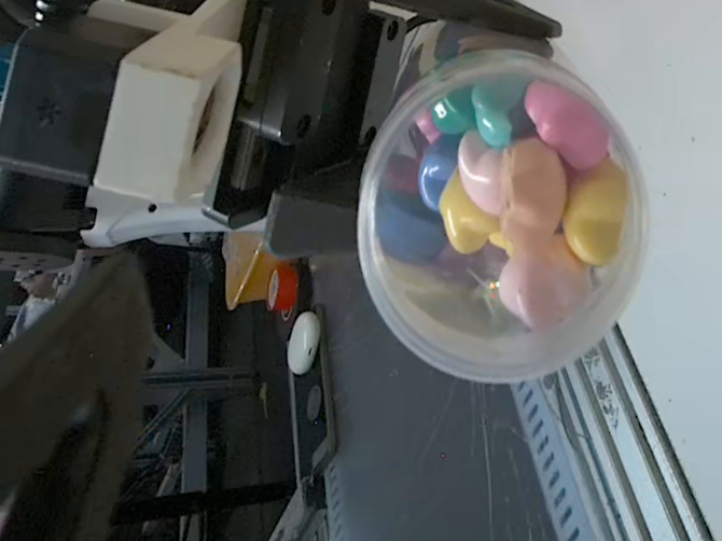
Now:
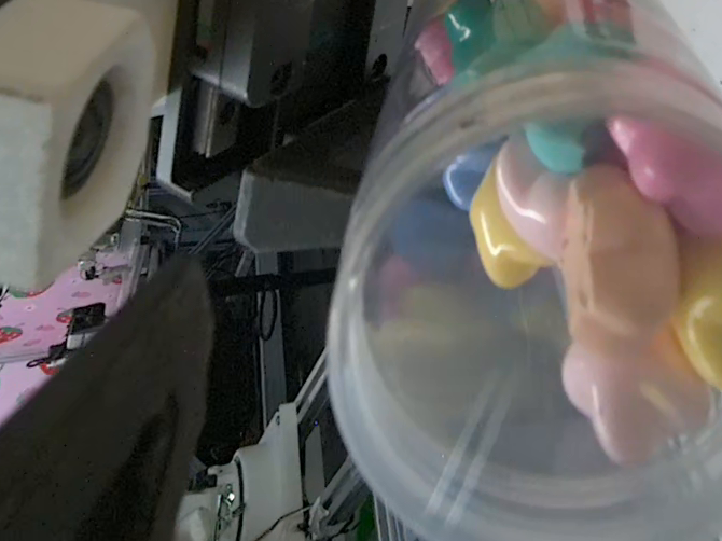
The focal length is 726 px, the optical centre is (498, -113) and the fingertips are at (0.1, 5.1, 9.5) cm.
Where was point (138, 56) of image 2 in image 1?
[233, 75]
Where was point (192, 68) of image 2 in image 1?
[240, 115]
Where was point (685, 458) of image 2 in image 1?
[571, 320]
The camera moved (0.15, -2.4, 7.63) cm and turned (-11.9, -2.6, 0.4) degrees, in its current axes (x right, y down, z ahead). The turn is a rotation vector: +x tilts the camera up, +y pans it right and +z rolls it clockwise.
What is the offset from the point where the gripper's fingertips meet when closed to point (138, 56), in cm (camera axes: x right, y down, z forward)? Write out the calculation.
In image 1: (233, 75)
Lens distortion: small
With the camera's turn undone = (233, 75) rotated by (11.9, 2.6, -0.4) degrees = (278, -80)
Disparity in x = 278 - 138 = 140 px
Pixels from centre = 278 - 498 = -220 px
Depth = (focal length × move right - pixels from centre × move ahead) / disparity = (726 × 0.15 - (-220) × 7.63) / 140 = (108.9 - (-1678.6)) / 140 = 1787.5 / 140 = 12.8 cm
Right of the camera ≈ -6.4 cm
Down from the camera ≈ 2.8 cm
Offset = (right, down, depth) - fingertips = (-6.4, 2.8, 12.8) - (0.1, 5.1, 9.5) = (-6.5, -2.3, 3.3) cm
Would closing now pinch that exact spot? no
